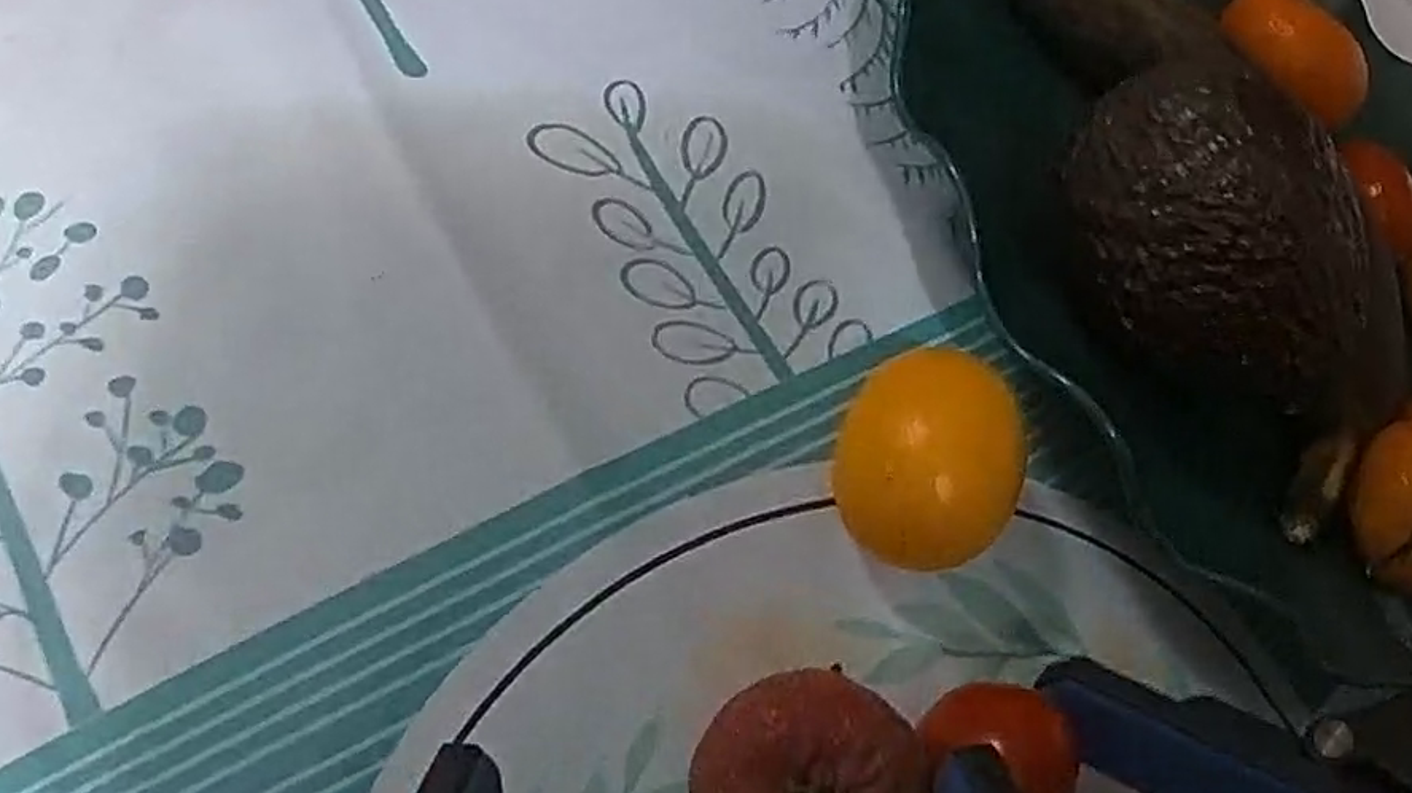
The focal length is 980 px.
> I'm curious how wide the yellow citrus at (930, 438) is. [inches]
Something like 1.1 inches.
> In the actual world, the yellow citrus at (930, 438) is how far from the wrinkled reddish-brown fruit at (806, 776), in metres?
Estimated: 0.052 metres.
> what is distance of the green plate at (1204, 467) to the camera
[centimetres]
Close to 17.5 centimetres.
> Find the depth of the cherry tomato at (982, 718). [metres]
Depth: 0.139 metres.
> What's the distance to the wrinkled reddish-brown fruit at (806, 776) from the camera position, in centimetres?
12.2 centimetres or so.
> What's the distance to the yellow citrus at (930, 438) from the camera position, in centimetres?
It's about 14.0 centimetres away.
